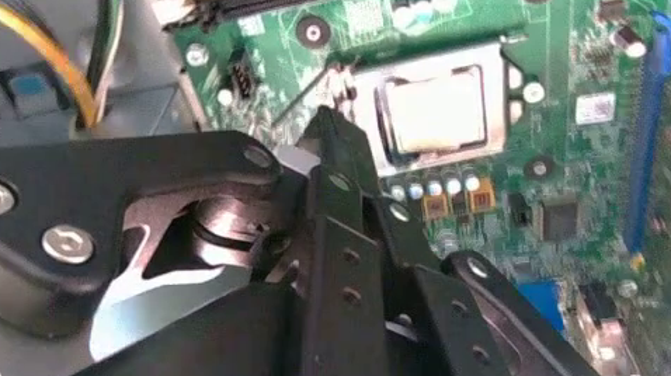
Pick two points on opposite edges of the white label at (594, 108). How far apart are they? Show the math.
True size ≈ 1.4 cm
Endpoints: (576, 108), (615, 108)
Size in the image = 615 - 576 = 39 px
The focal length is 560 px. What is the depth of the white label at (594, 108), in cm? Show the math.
Depth = focal length · true size / size in the image = 560 · 1.4 / 39 = 20.1 cm
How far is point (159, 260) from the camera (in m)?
0.108
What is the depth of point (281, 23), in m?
0.193
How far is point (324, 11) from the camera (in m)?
0.190
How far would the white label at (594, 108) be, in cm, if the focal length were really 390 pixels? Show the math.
Depth = focal length · true size / size in the image = 390 · 1.4 / 39 = 14.0 cm
